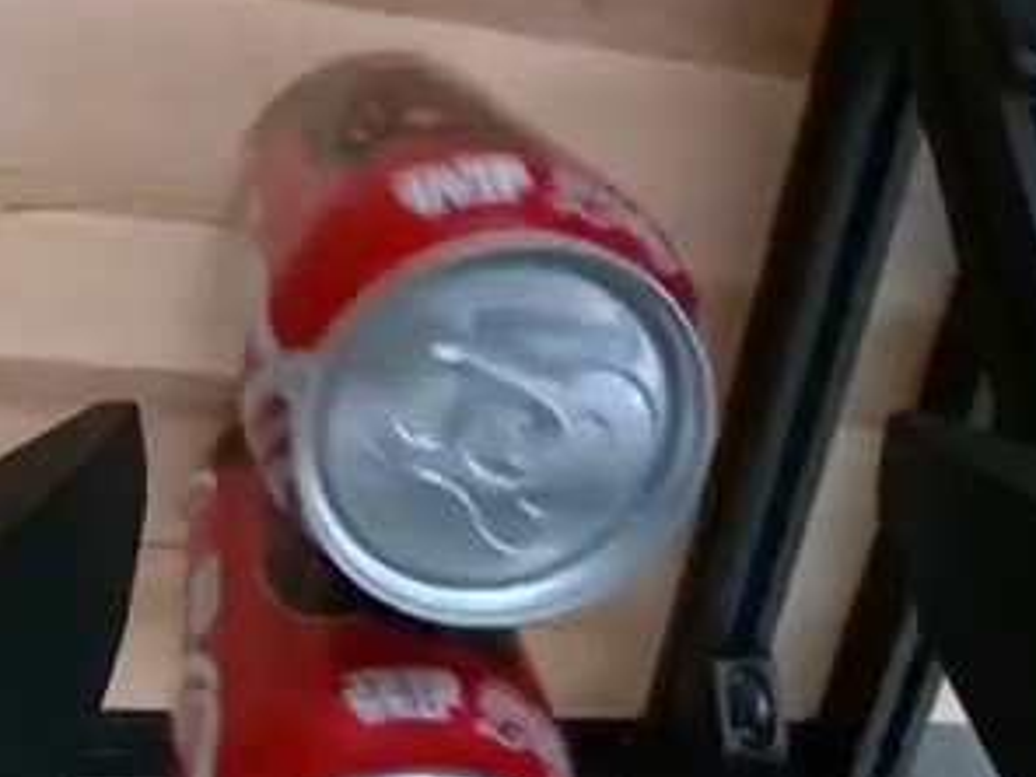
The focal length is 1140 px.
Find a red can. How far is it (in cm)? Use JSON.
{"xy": [369, 750], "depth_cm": 16.4}
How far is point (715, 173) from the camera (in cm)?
27.7
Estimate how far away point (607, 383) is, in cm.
14.8
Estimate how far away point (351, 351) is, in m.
0.140
